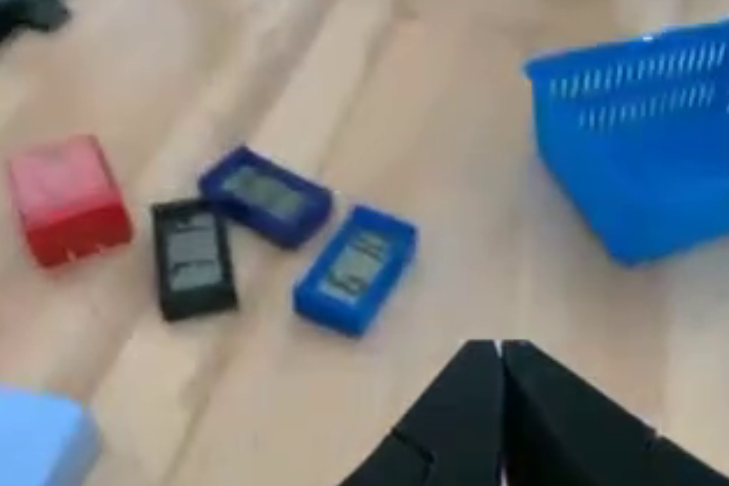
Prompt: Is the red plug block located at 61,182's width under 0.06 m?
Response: yes

